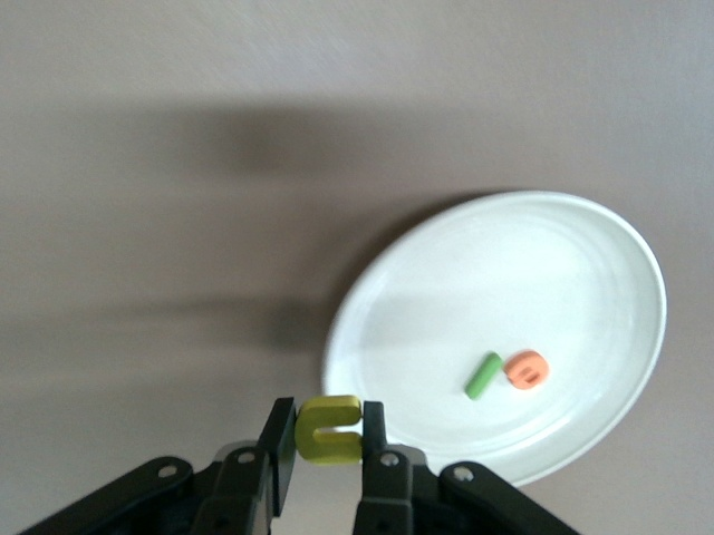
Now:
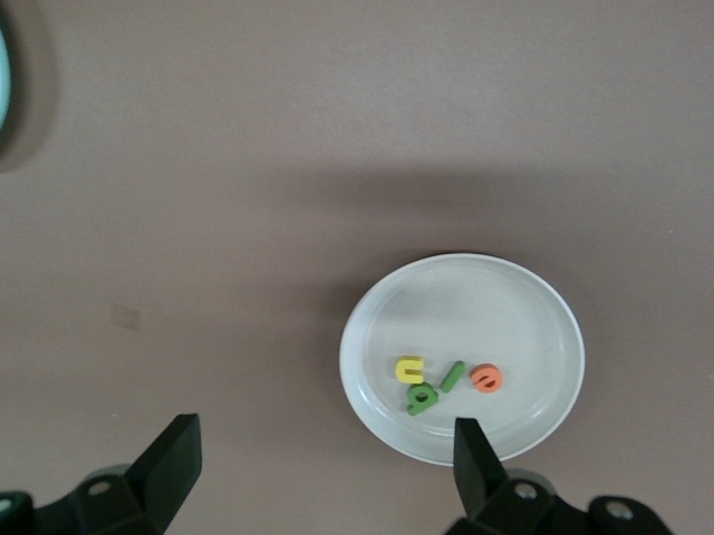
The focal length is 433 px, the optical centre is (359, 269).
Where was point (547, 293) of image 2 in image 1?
[629, 246]
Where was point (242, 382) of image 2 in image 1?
[153, 435]
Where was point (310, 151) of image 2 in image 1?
[243, 17]
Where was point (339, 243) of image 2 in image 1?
[306, 192]
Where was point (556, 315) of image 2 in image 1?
[628, 275]
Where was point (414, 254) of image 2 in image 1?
[429, 202]
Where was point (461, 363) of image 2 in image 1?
[494, 356]
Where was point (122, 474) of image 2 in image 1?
on the gripper
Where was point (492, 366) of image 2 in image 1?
[533, 353]
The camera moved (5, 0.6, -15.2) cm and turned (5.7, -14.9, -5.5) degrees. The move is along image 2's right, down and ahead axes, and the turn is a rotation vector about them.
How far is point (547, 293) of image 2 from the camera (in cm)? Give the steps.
In image 1: (629, 246)
Lens distortion: small
Corrected for the turn = (629, 246) rotated by (-5.7, 14.9, 5.5) degrees = (821, 328)
Parallax in x = 821 - 547 = 274 px
Pixels from centre = 821 - 359 = 462 px
Depth = (focal length · move right - pixels from centre · move ahead) / parallax = (433 · 5 - 462 · (-15.2)) / 274 = (2165 - (-7022.4)) / 274 = 9187.4 / 274 = 33.5 cm
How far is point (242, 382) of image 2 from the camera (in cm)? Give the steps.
In image 1: (153, 435)
Lens distortion: small
Corrected for the turn = (153, 435) rotated by (-5.7, 14.9, 5.5) degrees = (257, 455)
Parallax in y = 455 - 382 = 73 px
Pixels from centre = 455 - 269 = 186 px
Depth = (focal length · move down - pixels from centre · move ahead) / parallax = (433 · 0.6 - 186 · (-15.2)) / 73 = (259.8 - (-2827.2)) / 73 = 3087 / 73 = 42.3 cm
